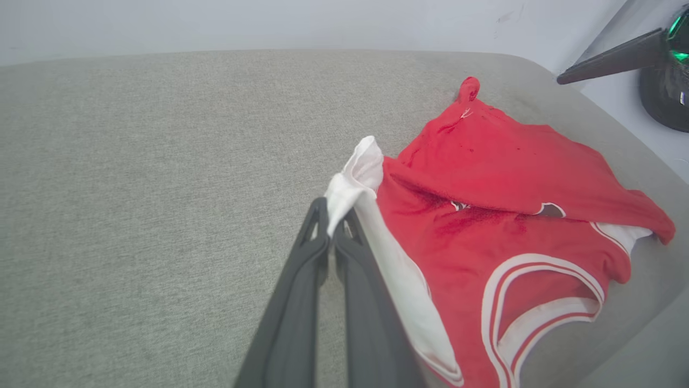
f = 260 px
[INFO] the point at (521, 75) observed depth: 20 inches.
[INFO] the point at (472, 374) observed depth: 7 inches.
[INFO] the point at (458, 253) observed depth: 9 inches.
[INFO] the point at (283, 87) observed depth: 13 inches.
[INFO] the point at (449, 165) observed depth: 11 inches.
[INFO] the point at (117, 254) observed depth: 7 inches.
